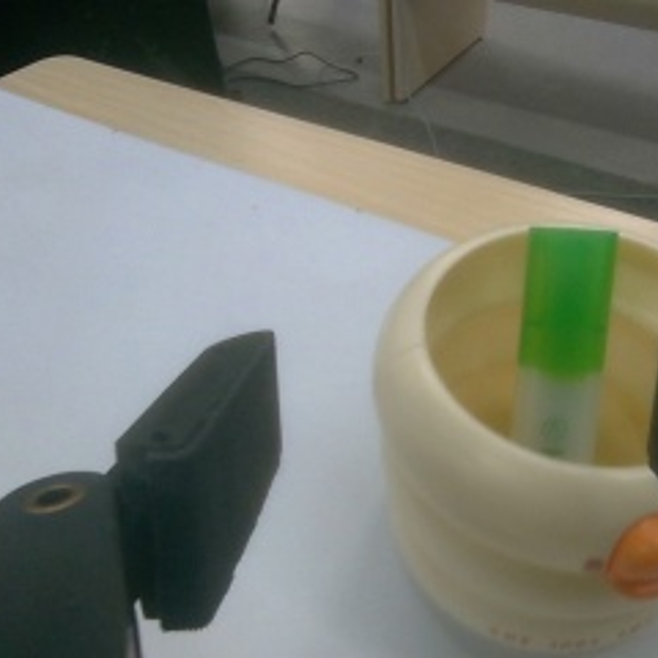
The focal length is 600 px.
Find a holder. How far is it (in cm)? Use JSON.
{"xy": [544, 481], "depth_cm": 12.2}
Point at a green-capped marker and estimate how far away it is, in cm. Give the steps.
Pixel: (566, 341)
Opposite edges: (518, 339), (605, 347)
Apparent size = √((605 − 518)² + (347 − 339)²) = 87 px
Physical size ≈ 2.4 cm
Distance from the camera = focal length × physical size ÷ apparent size = 600 × 2.4 ÷ 87 = 16.6 cm
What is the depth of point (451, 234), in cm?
35.5
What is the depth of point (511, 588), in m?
0.148
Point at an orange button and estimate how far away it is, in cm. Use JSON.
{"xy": [645, 552], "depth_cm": 11.8}
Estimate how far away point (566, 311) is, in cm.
15.9
